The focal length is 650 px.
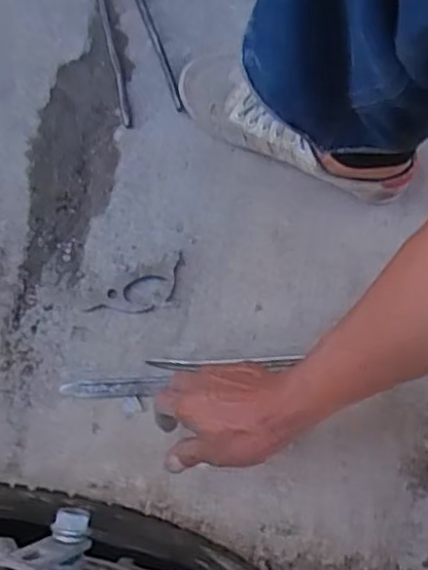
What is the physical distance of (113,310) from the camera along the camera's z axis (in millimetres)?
715

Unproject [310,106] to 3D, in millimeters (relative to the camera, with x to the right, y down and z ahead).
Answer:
(77, -142, 506)

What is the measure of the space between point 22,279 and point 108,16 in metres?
0.325

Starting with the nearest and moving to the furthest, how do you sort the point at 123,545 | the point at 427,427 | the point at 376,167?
1. the point at 123,545
2. the point at 376,167
3. the point at 427,427

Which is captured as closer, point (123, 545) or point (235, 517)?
point (123, 545)

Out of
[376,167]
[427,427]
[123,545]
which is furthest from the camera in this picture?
[427,427]

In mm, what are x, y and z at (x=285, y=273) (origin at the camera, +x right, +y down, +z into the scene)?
(80, -14, 726)

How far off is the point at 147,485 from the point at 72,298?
0.697 ft

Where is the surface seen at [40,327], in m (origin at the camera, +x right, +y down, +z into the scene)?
(-0.189, 0.045, 0.722)

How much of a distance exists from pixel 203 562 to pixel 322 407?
164 mm

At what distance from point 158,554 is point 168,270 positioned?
0.287 metres

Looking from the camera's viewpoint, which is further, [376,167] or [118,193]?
[118,193]

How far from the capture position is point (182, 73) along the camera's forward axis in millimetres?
724

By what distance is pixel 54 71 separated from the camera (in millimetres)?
741

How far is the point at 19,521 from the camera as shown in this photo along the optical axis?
1.798ft

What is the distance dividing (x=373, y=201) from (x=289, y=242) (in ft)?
0.343

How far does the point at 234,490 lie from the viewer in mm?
706

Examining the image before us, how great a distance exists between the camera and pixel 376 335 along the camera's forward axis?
0.414 metres

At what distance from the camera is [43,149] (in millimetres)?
738

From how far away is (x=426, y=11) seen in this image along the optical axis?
0.268 metres

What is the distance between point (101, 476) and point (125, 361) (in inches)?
4.73

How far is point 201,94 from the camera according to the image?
708 mm

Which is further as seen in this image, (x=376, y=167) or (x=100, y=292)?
(x=100, y=292)
